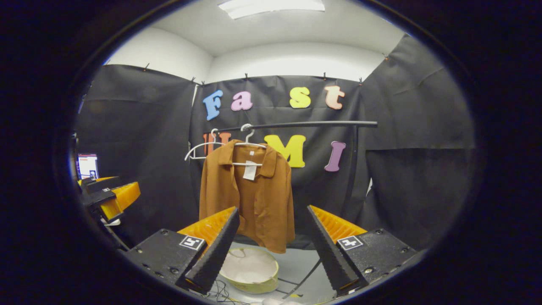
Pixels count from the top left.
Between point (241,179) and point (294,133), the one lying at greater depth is point (294,133).
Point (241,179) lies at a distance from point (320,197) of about 0.851 m.
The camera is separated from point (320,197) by 1.145 m.
